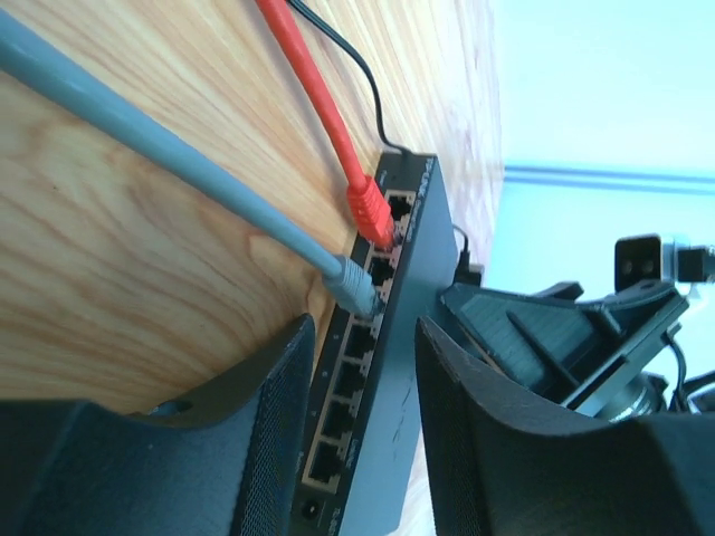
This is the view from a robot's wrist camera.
Comparing the surface at (x=13, y=316) with the red plug at (x=369, y=210), the object at greater depth is the red plug at (x=369, y=210).
From the viewpoint of this photo, the grey plug at (x=354, y=284) is 14.5 centimeters away.
Measured from the camera, the surface at (x=400, y=306) is 17.0 centimeters away.
